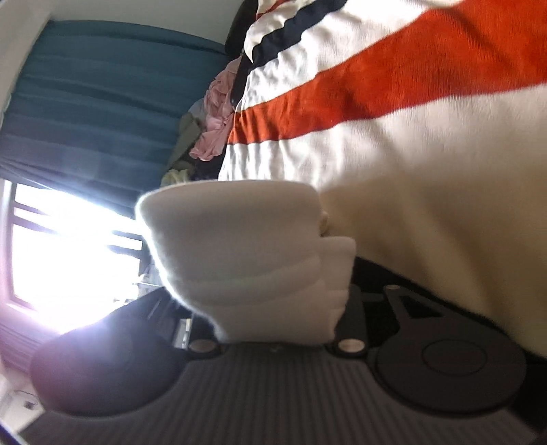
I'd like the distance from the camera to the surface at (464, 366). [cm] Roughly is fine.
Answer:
4 cm.
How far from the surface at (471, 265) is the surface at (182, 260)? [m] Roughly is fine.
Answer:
0.12 m.
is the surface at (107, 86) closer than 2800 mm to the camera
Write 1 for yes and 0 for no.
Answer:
1
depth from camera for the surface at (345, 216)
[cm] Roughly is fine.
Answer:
20 cm.
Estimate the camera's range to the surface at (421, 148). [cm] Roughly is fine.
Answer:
14 cm.
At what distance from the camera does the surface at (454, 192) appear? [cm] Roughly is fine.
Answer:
11 cm.
